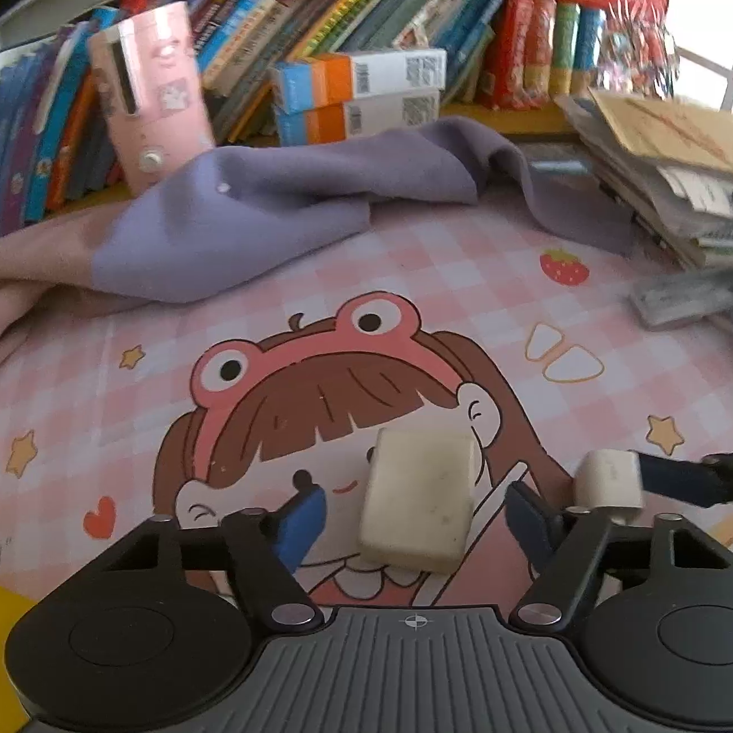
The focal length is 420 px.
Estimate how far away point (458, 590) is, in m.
0.162
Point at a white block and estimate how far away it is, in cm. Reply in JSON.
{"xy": [418, 507], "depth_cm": 15.4}
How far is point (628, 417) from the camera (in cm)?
21.1
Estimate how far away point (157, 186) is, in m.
0.216
